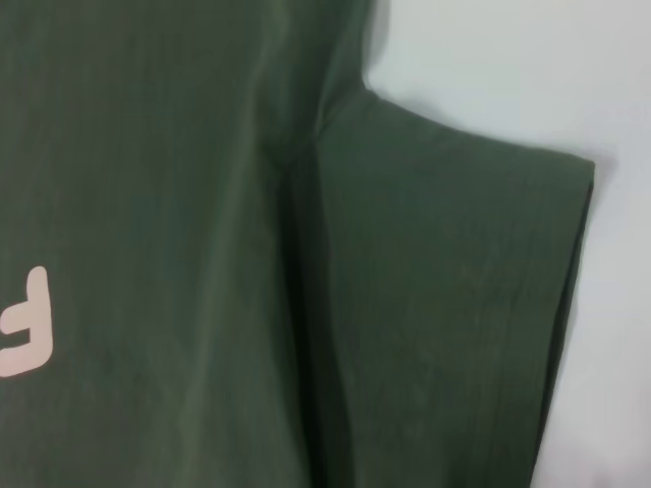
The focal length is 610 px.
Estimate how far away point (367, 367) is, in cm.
21.5
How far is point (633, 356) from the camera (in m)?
0.19
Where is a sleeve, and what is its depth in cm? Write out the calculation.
Pixel: (437, 234)
Endpoints: (296, 278), (565, 326)
Span in the image = √((565 - 296)² + (326 - 278)²) = 273 px
Actual span ≈ 9.4 cm
Depth = focal length × actual span / span in the image = 610 × 9.4 / 273 = 21.0 cm
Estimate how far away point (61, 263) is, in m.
0.28
